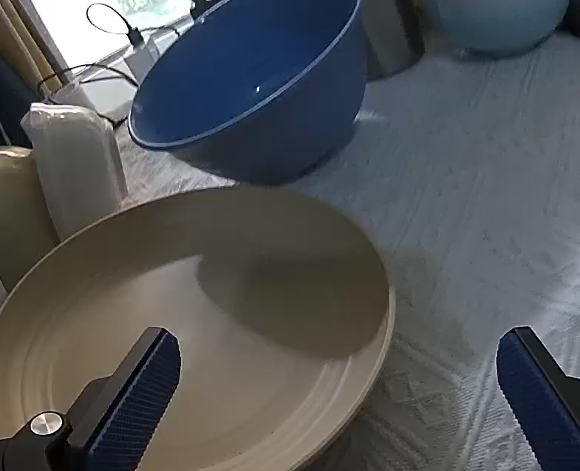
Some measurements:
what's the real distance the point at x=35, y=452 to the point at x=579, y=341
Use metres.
0.171
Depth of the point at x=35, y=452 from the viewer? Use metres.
0.065
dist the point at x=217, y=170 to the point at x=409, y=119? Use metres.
0.129
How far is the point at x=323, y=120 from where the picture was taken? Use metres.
0.236
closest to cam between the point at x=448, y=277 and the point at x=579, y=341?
point at x=579, y=341
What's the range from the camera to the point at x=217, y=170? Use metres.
0.251
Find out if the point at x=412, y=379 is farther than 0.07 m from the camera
Yes
